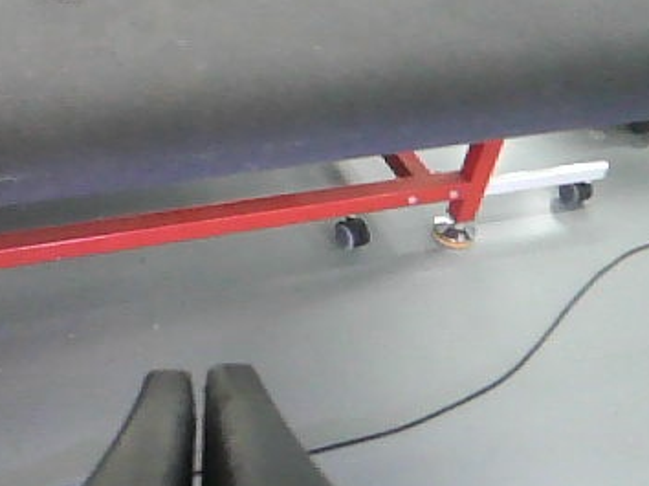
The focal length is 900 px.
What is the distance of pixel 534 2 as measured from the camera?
749mm

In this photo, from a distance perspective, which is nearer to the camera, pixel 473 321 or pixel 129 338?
pixel 129 338

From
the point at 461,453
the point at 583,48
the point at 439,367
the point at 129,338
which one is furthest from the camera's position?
the point at 439,367

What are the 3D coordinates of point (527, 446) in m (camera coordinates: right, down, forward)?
(0.296, 0.303, 1.428)

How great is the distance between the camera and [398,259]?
1.522 metres

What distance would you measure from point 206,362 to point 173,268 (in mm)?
207

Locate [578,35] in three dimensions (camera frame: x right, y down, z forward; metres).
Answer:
(0.192, -0.159, 0.723)

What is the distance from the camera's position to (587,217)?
74.25 inches

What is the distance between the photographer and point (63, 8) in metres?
0.644

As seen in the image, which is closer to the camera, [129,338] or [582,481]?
[129,338]

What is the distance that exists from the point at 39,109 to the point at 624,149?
1.741m

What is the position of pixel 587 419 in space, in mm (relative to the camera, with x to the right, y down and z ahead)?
(398, 270, 1486)

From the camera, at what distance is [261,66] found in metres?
0.629

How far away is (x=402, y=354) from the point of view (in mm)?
1520

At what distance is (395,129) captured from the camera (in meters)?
0.668

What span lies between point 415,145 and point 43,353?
36.68 inches

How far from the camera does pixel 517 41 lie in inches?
27.73

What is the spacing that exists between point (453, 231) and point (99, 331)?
764 millimetres

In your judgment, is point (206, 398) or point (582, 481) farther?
point (582, 481)

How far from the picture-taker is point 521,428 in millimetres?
1452

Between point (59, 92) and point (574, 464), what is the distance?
1.082 m

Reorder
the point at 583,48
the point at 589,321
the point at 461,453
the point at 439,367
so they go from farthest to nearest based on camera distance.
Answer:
1. the point at 589,321
2. the point at 439,367
3. the point at 461,453
4. the point at 583,48

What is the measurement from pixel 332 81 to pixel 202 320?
2.507 ft
